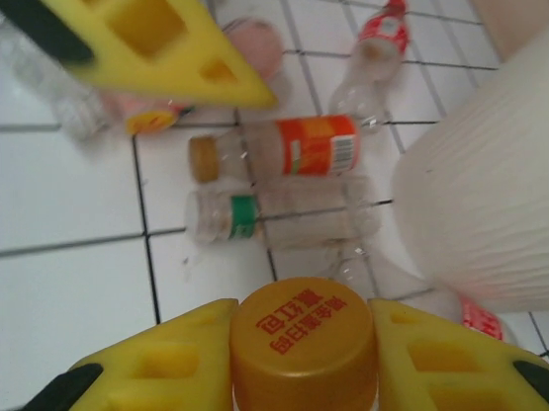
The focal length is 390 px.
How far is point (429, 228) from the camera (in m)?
0.376
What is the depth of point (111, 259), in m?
0.294
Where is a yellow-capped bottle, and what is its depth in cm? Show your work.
Position in the image: (303, 333)
Opposite edges: (229, 344), (376, 344)
Span in the image = 376 - 229 = 147 px
Real span ≈ 2.8 cm
Distance = focal length * real span / span in the image = 390 * 2.8 / 147 = 7.4 cm
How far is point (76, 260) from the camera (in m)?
0.284
